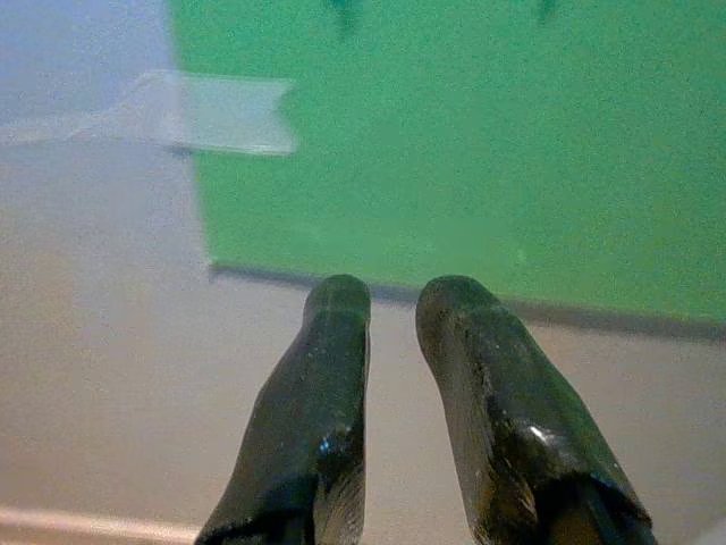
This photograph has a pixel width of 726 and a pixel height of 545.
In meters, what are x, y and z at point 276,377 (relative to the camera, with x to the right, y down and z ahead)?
(-0.013, 0.016, 0.068)

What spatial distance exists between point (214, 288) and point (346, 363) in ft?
1.088

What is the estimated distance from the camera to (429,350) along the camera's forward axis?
9.2 cm

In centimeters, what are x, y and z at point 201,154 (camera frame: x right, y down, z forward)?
(-10.6, -7.5, 30.1)

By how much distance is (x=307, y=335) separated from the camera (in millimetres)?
72

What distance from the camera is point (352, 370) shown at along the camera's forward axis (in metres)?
0.065

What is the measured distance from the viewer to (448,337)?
3.07 inches

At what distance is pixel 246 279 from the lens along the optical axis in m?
0.364

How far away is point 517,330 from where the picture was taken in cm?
7.0

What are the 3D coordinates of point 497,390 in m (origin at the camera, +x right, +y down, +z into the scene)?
(0.018, 0.016, 0.061)

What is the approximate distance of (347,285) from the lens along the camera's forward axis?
90 millimetres

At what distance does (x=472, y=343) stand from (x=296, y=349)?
0.027 metres

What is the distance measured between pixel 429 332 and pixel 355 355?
1.02 inches

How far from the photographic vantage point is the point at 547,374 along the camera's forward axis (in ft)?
0.204

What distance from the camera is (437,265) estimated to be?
33.5 cm
